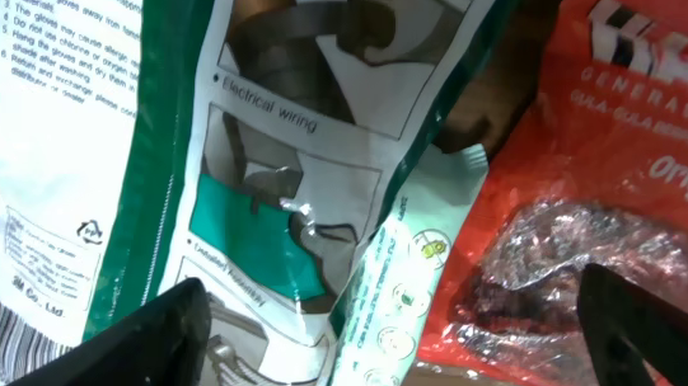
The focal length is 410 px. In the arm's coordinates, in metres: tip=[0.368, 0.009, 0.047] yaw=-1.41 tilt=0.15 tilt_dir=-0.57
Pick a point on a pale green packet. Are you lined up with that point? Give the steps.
Pale green packet: pixel (383, 306)
Where the gripper would land: (374, 244)
Offset right in the image ~ 0.003 m
Offset up in the image ~ -0.023 m
Image right, in the arm's axes = (cos(yaw), sin(yaw)) = (cos(-1.41), sin(-1.41)) = (0.160, -0.987)
Image up, in the arm's axes = (-sin(yaw), cos(yaw)) = (0.987, 0.160)
Move = offset right * image right + offset up * image up = 0.003 * (0.160, -0.987) + (-0.023) * (0.987, 0.160) = (-0.022, -0.007) m
Target = tip + move = (0.368, 0.009) + (-0.022, -0.007) = (0.346, 0.002) m
Length of the move = sqrt((-0.022)**2 + (-0.007)**2) = 0.023 m
Lined up (within 0.02 m)? 0.023 >= 0.02, so no
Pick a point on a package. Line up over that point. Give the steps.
Package: pixel (640, 179)
Where the gripper would land: (374, 244)
Offset right in the image ~ 0.072 m
Offset up in the image ~ 0.023 m
Image right, in the arm's axes = (cos(yaw), sin(yaw)) = (cos(-1.41), sin(-1.41)) = (0.160, -0.987)
Image up, in the arm's axes = (-sin(yaw), cos(yaw)) = (0.987, 0.160)
Move = offset right * image right + offset up * image up = 0.072 * (0.160, -0.987) + 0.023 * (0.987, 0.160) = (0.034, -0.067) m
Target = tip + move = (0.368, 0.009) + (0.034, -0.067) = (0.402, -0.058) m
Length of the move = sqrt(0.034**2 + (-0.067)**2) = 0.075 m
Already lined up (within 0.02 m)? 0.075 >= 0.02, so no
